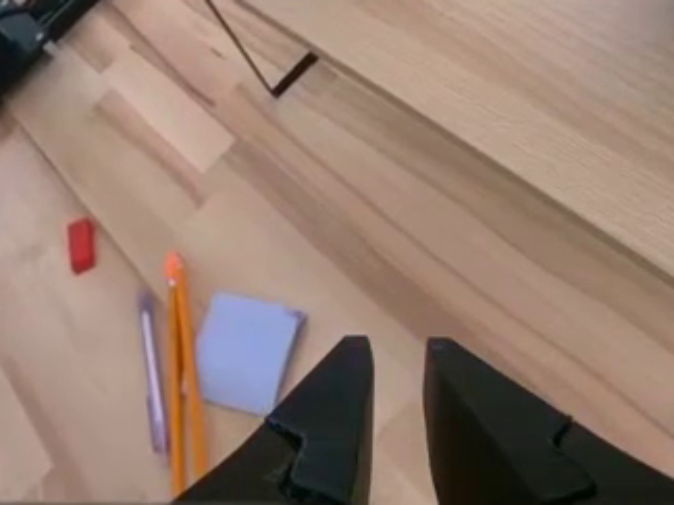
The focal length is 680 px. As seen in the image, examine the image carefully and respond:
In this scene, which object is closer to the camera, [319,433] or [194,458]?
[319,433]

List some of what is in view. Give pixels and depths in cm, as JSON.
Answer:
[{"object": "blue notepad", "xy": [250, 352], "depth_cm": 46.9}]

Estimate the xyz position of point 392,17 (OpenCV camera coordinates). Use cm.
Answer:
(3.0, -12.7, 36.4)

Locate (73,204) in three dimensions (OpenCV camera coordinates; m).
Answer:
(-0.240, -0.044, 0.615)

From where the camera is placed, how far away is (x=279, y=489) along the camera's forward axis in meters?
0.061

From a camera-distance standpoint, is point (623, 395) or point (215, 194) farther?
point (215, 194)

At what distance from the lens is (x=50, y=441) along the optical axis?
0.505 metres

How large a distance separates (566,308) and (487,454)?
359 millimetres

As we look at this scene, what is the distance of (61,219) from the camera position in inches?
24.11

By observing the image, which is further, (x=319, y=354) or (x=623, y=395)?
(x=319, y=354)

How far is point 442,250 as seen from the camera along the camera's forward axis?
459 mm

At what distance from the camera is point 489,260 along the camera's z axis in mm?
443

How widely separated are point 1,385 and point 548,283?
0.434m

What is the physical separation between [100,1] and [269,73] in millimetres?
283

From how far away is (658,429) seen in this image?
1.195 ft

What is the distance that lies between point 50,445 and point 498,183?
379mm

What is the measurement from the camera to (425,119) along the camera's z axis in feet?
1.079

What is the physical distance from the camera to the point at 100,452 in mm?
485
